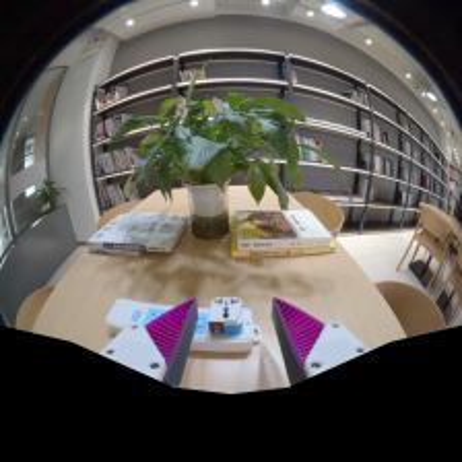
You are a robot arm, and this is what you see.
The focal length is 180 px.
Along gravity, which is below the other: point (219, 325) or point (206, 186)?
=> point (219, 325)
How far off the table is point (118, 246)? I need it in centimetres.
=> 2.5
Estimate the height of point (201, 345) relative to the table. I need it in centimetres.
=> 2.2
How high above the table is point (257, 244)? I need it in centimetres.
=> 3.1
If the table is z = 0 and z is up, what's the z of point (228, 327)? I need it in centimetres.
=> 4.7
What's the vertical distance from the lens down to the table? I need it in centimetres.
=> 21.6
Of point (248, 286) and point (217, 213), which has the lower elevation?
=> point (248, 286)
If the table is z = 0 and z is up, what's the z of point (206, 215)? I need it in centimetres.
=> 6.0
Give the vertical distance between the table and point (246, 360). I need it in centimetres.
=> 0.0
